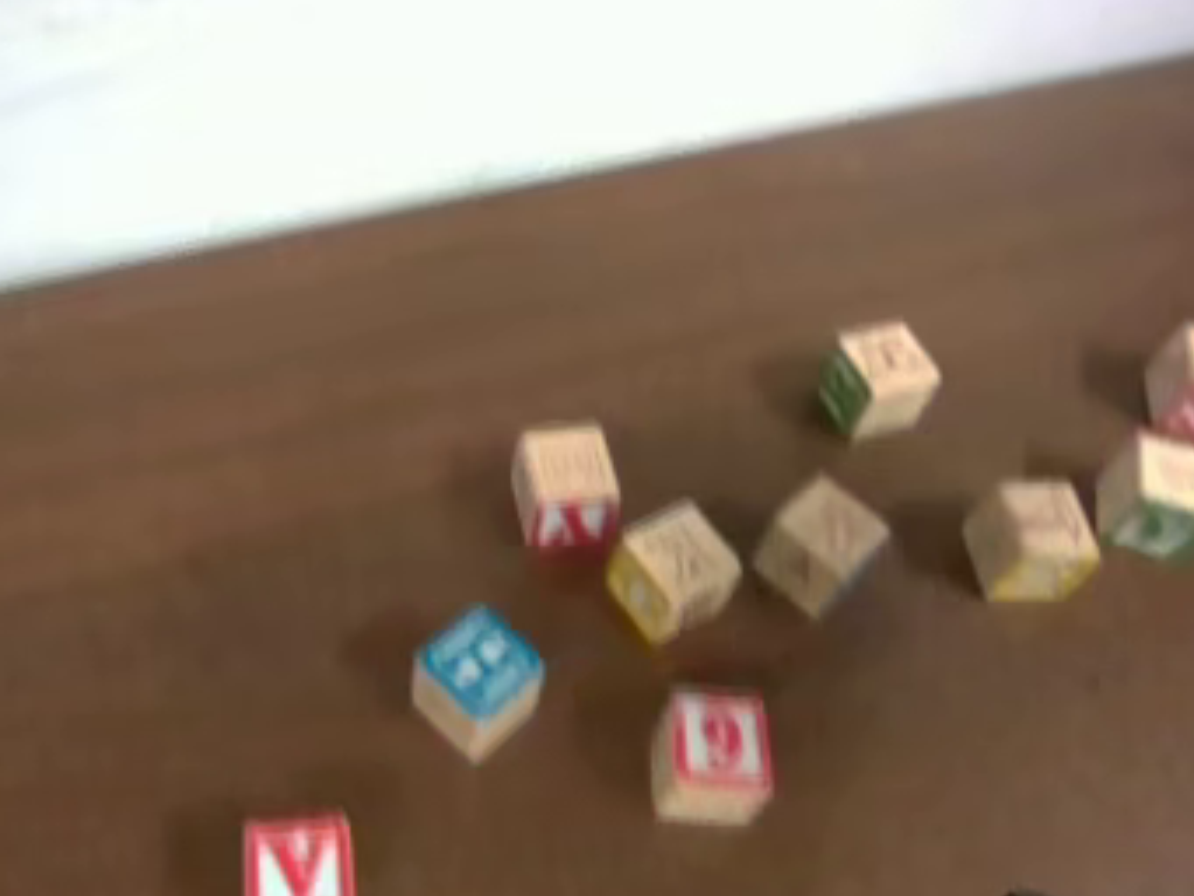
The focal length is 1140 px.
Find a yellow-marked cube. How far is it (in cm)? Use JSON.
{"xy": [674, 575], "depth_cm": 38.1}
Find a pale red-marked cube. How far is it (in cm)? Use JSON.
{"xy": [299, 873], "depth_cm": 32.2}
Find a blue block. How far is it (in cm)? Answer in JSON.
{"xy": [477, 659], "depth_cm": 36.0}
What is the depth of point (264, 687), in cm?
38.7
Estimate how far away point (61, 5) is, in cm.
39.7
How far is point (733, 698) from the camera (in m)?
0.36
